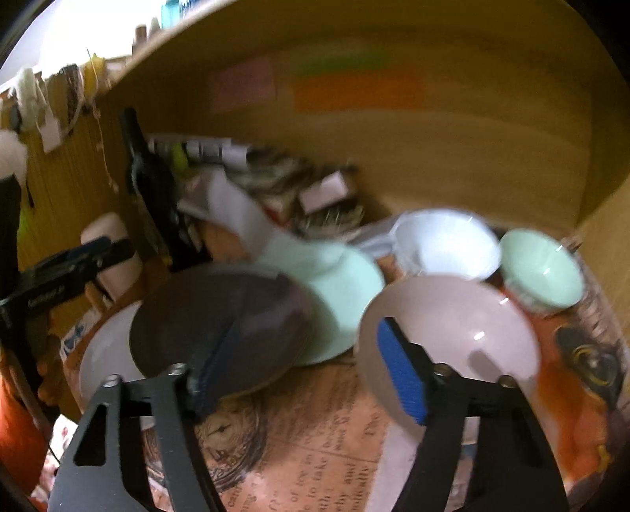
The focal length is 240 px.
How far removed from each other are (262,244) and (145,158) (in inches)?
7.88

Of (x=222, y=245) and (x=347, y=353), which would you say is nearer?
(x=347, y=353)

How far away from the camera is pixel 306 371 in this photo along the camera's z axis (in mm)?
194

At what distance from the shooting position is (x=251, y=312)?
0.813 ft

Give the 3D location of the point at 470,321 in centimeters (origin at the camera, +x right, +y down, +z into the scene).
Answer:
(15.1, 5.5, 18.2)

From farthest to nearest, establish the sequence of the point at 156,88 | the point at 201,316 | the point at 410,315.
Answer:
the point at 156,88
the point at 201,316
the point at 410,315

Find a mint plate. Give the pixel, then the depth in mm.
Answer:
[339,295], 264 mm

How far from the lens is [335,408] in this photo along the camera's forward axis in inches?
6.38

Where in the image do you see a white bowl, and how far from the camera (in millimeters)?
(445,244), 287 millimeters

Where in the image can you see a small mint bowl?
(543, 272)

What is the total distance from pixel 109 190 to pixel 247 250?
0.850 feet

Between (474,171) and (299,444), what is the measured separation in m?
0.372

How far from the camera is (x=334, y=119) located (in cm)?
31.0

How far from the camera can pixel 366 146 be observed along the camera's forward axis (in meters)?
0.316

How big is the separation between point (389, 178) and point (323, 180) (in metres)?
0.102

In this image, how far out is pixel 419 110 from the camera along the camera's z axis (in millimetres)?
252

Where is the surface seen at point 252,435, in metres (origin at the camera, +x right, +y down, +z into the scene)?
(-0.042, 0.133, 0.148)

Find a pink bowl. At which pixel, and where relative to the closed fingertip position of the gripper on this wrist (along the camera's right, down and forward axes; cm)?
[453,339], offset (13.2, 3.4, 5.5)

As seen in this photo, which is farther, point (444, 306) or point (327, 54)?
point (327, 54)

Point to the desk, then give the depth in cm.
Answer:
[315,445], 13.8 cm

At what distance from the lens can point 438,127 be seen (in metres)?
0.254

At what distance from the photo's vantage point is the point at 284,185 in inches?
12.26
